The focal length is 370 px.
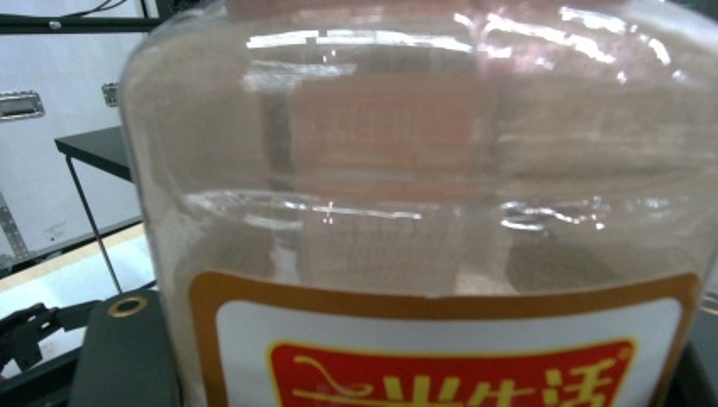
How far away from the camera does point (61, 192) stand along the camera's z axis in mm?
1632

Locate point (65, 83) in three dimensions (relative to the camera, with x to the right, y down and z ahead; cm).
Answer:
(-125.0, -50.6, 155.5)

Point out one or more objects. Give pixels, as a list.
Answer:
- jar [424,211]

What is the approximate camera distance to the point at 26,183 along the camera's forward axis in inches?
60.48

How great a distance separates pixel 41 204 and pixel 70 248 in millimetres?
241

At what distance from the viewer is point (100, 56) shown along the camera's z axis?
163.4cm

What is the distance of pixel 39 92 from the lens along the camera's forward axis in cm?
149.8

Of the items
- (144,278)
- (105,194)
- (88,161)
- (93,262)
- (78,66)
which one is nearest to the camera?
(88,161)

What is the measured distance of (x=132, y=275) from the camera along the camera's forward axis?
0.539m

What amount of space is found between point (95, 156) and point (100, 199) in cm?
170.9

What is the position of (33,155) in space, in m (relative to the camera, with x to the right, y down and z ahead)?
(-1.359, -0.198, 1.525)

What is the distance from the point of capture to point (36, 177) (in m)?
1.552

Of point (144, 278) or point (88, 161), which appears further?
point (144, 278)

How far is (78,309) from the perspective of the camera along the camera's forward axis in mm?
358

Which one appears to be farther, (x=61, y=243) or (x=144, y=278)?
(x=61, y=243)

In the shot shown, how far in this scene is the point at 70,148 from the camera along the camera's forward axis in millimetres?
387

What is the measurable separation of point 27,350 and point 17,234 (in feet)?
5.509

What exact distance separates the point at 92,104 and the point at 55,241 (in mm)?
648
